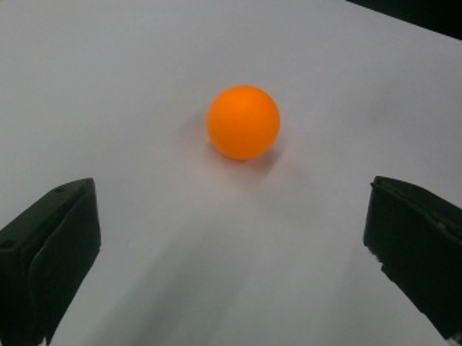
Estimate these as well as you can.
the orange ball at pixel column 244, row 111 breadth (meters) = 0.037
